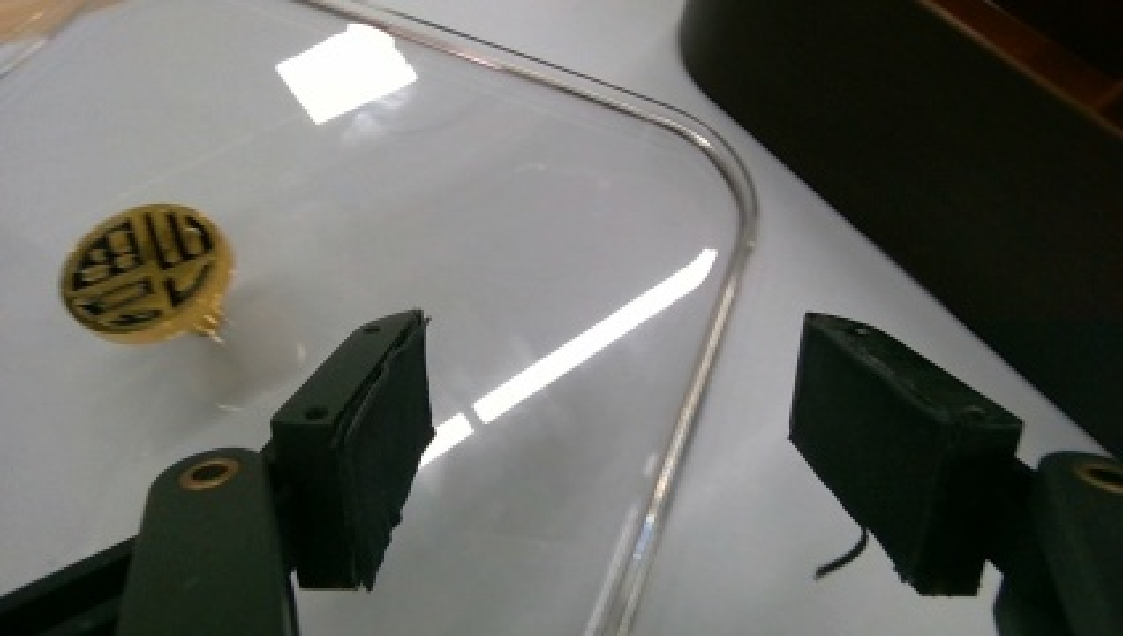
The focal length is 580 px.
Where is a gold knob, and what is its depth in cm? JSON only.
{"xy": [144, 271], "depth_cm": 12.2}
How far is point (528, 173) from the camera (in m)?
0.19
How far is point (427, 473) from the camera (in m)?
0.14
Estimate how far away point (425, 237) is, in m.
0.17
